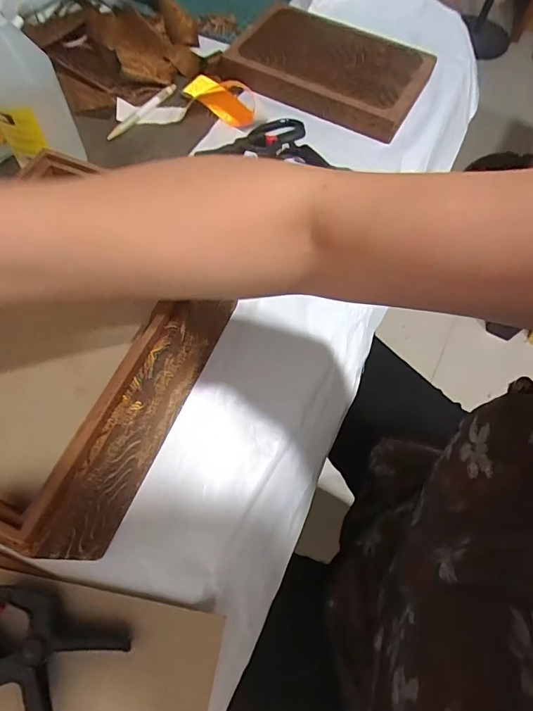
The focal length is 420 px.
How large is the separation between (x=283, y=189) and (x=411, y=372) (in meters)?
0.388

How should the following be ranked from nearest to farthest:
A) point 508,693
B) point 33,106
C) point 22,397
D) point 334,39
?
1. point 508,693
2. point 22,397
3. point 33,106
4. point 334,39

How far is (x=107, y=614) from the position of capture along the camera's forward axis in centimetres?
30.7

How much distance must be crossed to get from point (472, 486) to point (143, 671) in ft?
0.848

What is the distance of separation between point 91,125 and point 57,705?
0.628 metres

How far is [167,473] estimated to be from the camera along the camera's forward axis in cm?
36.3

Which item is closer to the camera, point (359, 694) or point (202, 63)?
point (359, 694)

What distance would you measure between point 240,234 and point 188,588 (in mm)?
271

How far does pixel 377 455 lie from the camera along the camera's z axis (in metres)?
0.503

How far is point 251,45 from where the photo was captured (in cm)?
59.3

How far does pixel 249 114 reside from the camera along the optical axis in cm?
57.3

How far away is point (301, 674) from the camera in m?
0.445

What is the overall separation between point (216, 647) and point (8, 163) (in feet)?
1.952

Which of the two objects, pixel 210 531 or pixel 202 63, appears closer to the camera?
pixel 210 531

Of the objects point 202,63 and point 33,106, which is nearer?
point 33,106

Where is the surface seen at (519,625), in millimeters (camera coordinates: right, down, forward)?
(109, 116, 180)

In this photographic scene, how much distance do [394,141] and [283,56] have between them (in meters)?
0.211

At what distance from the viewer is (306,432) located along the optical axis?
1.332 ft

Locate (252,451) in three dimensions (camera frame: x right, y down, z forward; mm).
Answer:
(-13, 88, 382)

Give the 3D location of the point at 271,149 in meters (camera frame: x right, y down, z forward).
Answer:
(0.006, -0.252, 0.511)

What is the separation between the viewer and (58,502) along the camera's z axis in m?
0.240

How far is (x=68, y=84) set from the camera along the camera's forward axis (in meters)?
0.594

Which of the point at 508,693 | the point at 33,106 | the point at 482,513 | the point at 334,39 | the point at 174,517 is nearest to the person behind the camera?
the point at 508,693
